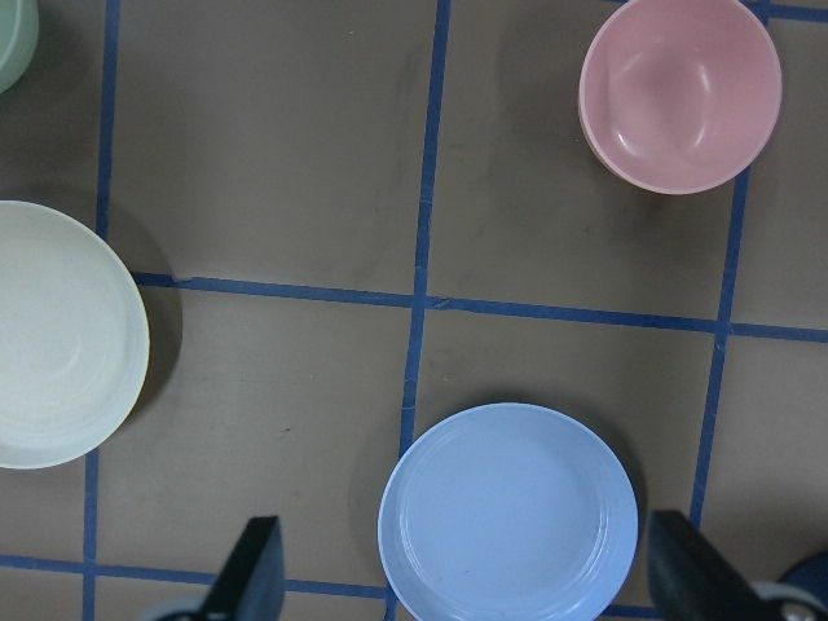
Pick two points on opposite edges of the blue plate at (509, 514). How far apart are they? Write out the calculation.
Real size: about 19.8 cm
Edges: (379, 511), (637, 511)
Size in pixels = 637 - 379 = 258 px
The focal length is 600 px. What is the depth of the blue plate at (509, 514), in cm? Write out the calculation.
Distance from the camera = focal length * real size / size in pixels = 600 * 19.8 / 258 = 46.0 cm
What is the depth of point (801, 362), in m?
0.47
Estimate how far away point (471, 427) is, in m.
0.47
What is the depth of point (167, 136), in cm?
45.5
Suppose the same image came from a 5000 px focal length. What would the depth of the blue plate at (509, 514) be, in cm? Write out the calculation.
Distance from the camera = focal length * real size / size in pixels = 5000 * 19.8 / 258 = 383.7 cm
